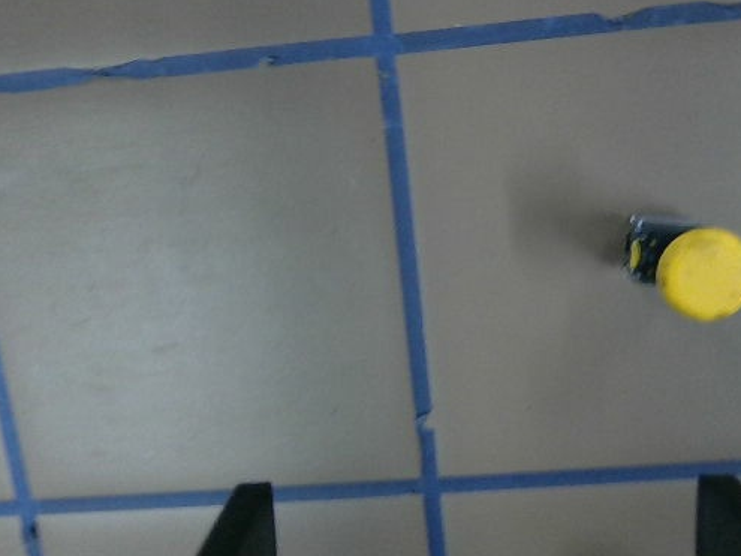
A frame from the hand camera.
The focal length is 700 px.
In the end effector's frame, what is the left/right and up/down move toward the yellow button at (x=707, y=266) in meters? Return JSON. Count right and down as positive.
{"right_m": 0.099, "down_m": -0.036}
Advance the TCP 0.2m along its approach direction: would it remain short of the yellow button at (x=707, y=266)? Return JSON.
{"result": false}
